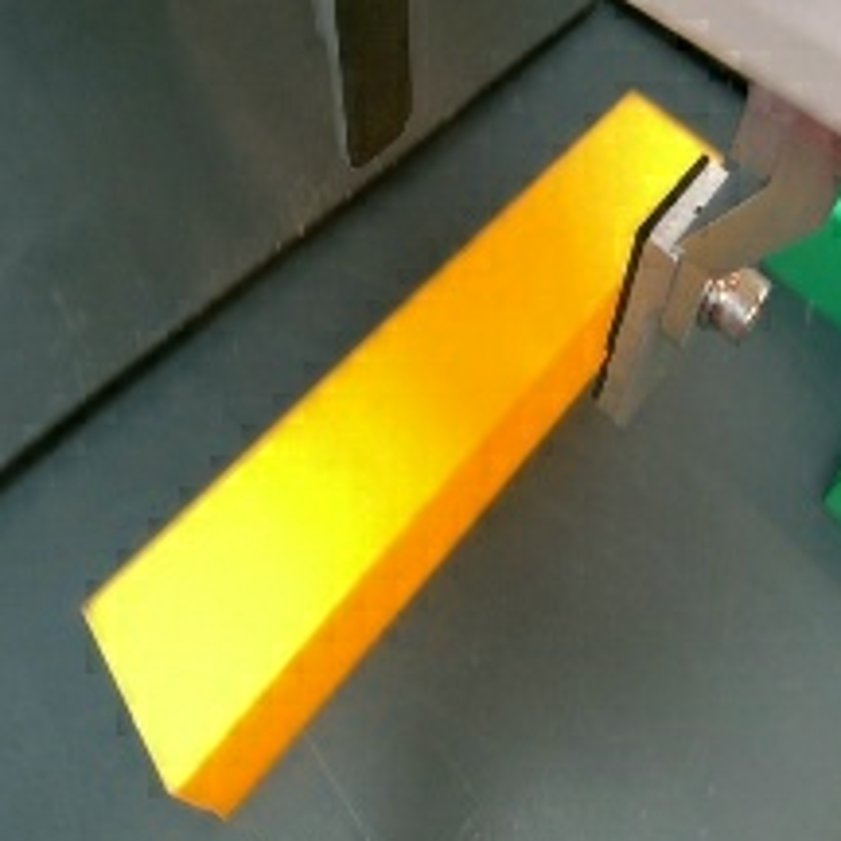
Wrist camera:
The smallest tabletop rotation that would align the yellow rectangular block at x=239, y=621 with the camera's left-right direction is 43°.
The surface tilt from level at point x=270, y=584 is 1°.
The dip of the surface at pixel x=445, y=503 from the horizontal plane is 90°.
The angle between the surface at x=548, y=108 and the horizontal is 0°.
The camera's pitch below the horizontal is 59°.
